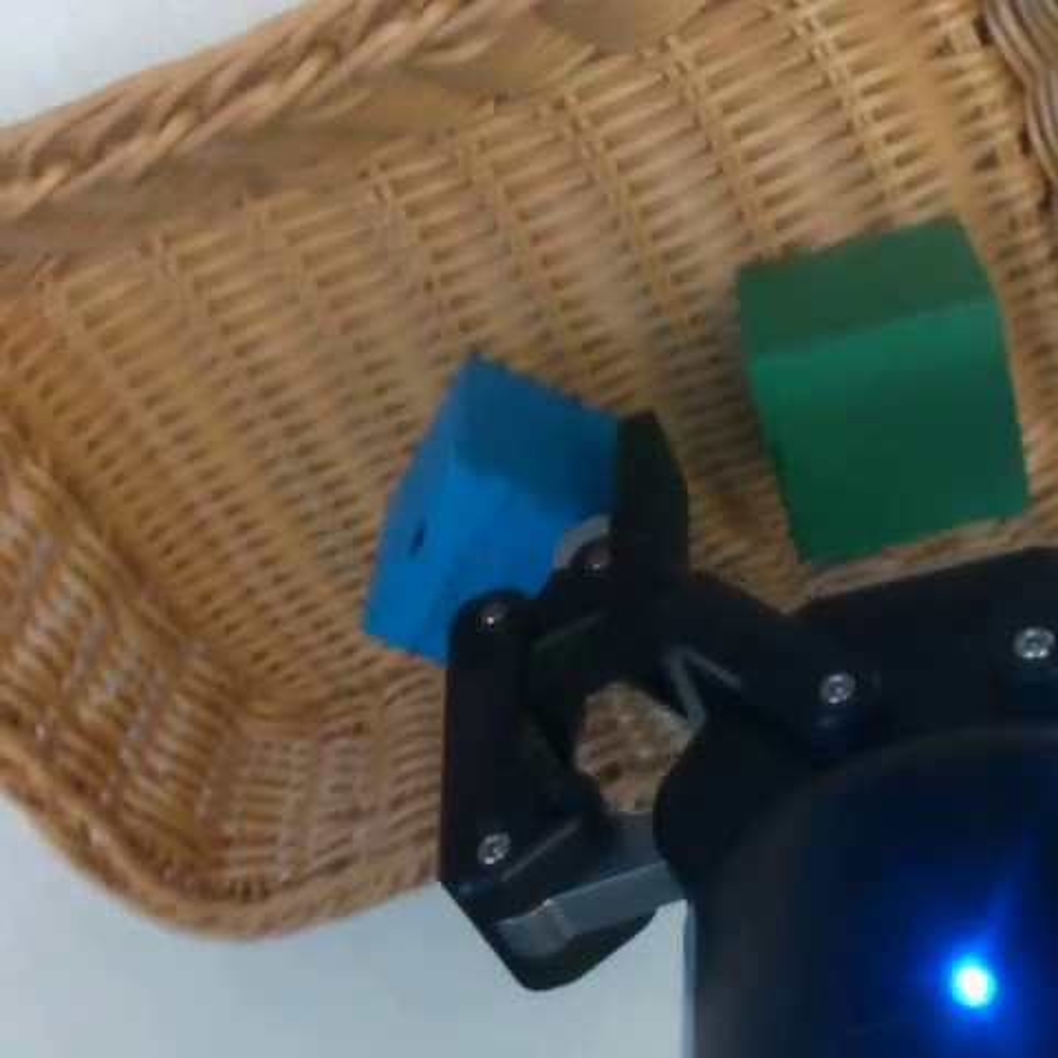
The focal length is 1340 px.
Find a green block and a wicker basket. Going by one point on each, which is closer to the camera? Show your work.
Green block: at (882, 386), depth ~ 26.0 cm
Wicker basket: at (201, 289), depth ~ 30.4 cm
Compare the depths: 26.0 < 30.4
Closer to the camera: green block
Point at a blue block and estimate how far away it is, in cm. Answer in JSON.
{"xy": [481, 508], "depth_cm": 27.3}
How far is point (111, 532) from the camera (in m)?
0.335
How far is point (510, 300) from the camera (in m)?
0.306
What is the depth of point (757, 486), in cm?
33.3
